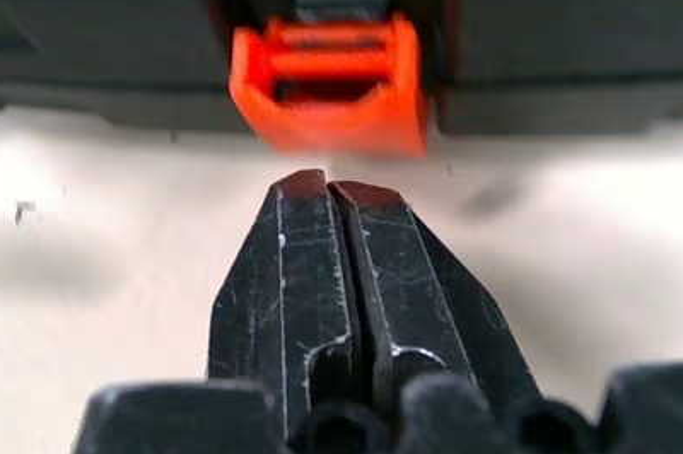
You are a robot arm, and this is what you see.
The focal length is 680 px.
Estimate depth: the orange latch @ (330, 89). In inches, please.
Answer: 4.1 in
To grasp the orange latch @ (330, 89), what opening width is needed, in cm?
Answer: 2.8 cm
